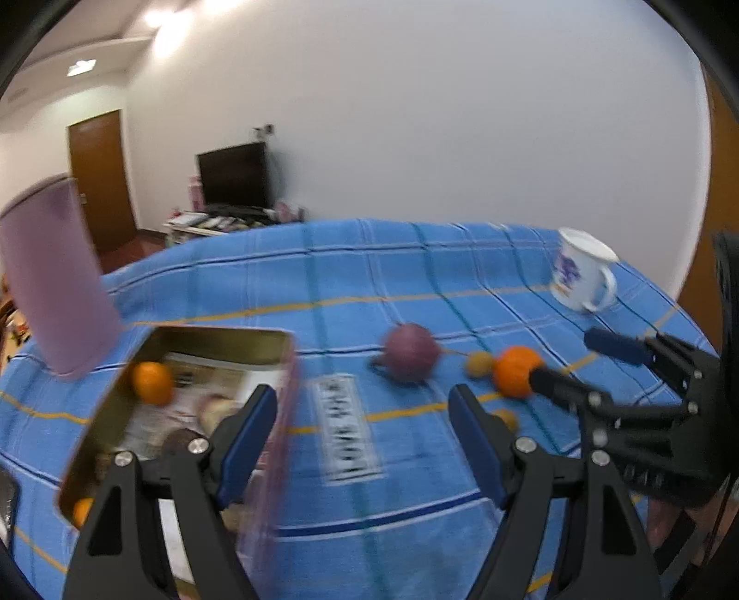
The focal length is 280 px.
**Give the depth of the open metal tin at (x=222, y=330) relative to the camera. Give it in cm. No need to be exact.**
22 centimeters.

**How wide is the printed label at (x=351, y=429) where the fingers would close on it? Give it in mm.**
36 millimeters.

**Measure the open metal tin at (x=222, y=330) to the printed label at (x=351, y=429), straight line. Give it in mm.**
132 millimeters.

